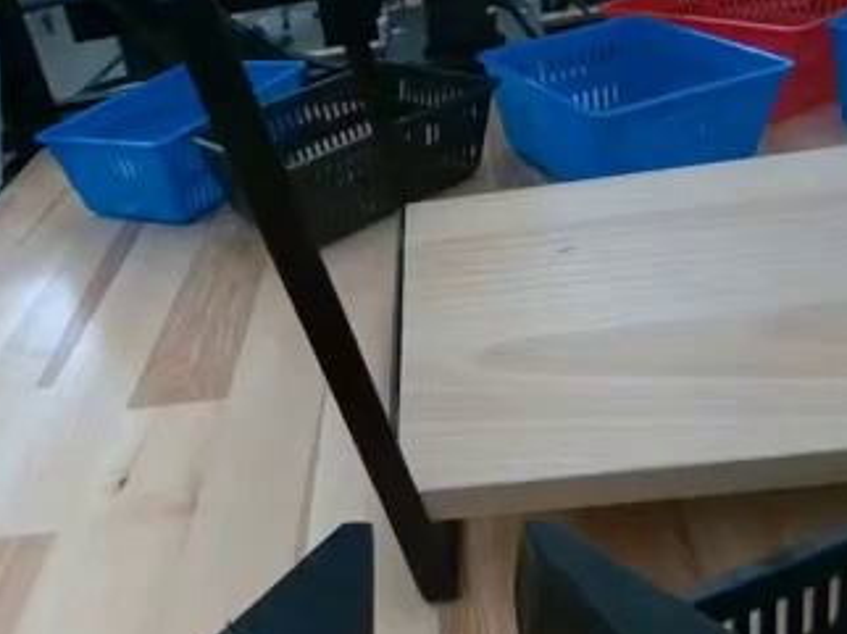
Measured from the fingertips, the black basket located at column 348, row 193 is 0.39m away.
